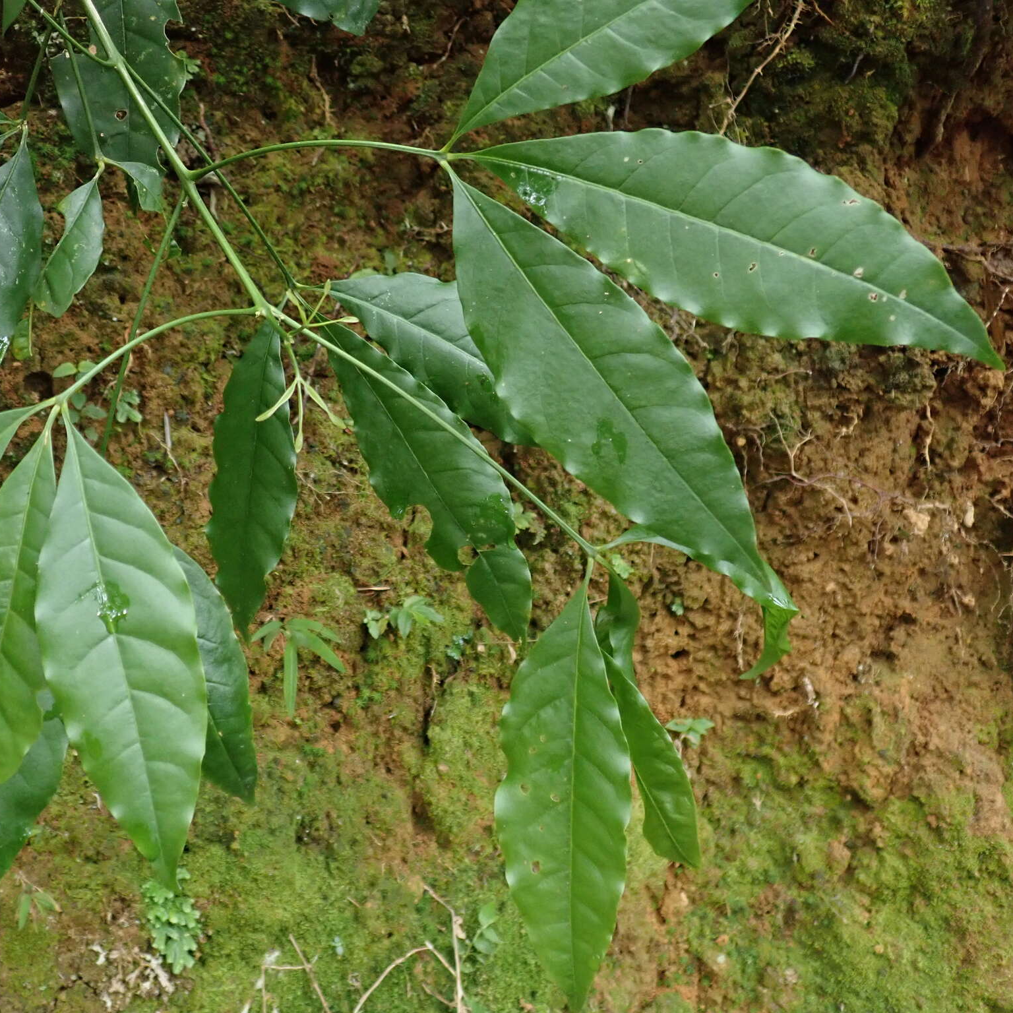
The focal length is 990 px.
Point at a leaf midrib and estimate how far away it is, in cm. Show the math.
Position in the image: (731, 234)
Endpoints: (476, 153), (975, 343)
Span in the image = √((975 − 476)² + (343 − 153)²) = 534 px
Actual span ≈ 11.9 cm
Distance = focal length × actual span / span in the image = 990 × 11.9 / 534 = 22.1 cm
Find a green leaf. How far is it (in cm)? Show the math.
Position in the image: (743, 239)
Endpoints: (488, 150), (998, 357)
Span in the image = √((998 − 488)² + (357 − 150)²) = 550 px
Actual span ≈ 12.6 cm
Distance = focal length × actual span / span in the image = 990 × 12.6 / 550 = 22.7 cm
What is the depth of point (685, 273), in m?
0.228
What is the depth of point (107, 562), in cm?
22.5
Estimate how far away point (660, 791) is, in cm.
28.7
